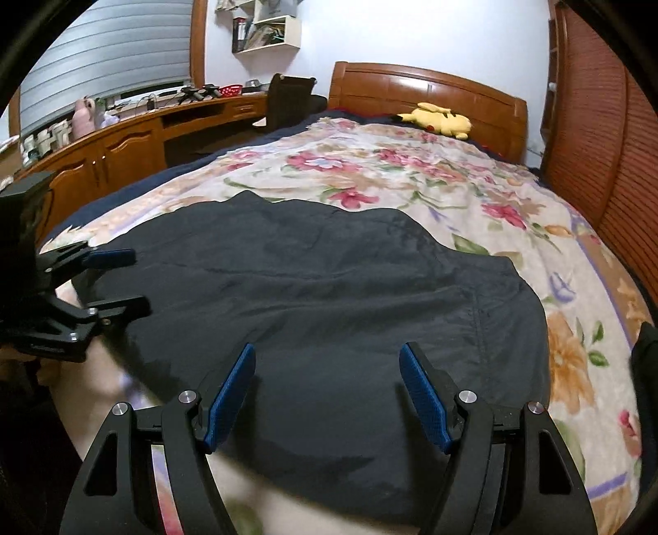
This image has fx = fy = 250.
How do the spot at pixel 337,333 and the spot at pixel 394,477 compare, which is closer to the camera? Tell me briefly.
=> The spot at pixel 394,477.
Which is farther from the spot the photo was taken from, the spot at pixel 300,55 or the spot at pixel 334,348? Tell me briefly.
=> I'd go with the spot at pixel 300,55.
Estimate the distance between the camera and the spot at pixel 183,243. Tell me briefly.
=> It's roughly 218 mm from the lens.
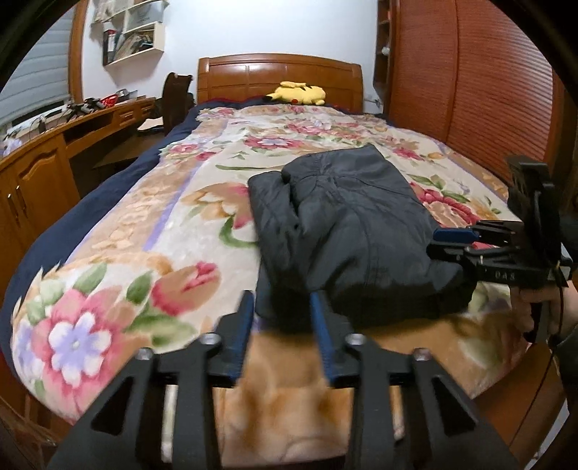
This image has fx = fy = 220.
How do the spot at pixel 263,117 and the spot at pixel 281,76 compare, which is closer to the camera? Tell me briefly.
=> The spot at pixel 263,117.
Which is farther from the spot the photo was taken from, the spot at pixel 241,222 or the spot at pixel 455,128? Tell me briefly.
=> I'd go with the spot at pixel 455,128.
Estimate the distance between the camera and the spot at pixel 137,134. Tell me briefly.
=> It's roughly 1213 mm from the lens.
